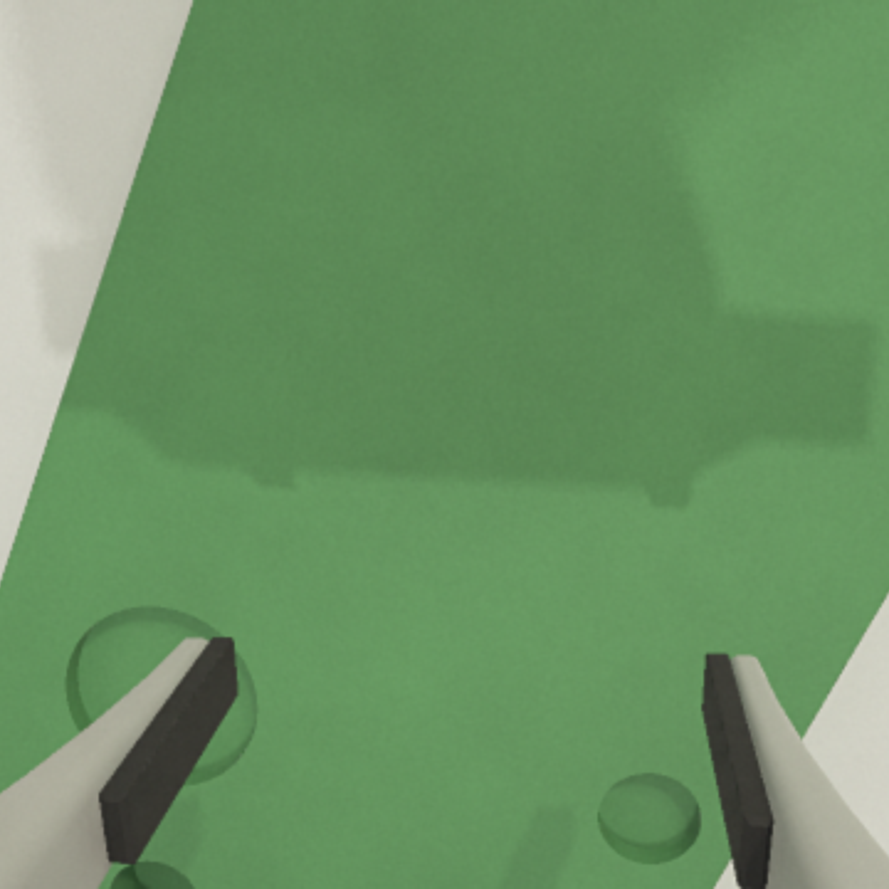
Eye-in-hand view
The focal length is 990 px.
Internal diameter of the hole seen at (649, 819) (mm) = 14
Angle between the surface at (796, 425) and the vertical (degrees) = 90
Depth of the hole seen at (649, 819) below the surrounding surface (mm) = 3
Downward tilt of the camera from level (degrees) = 73
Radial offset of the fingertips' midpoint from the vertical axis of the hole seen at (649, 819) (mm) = 43
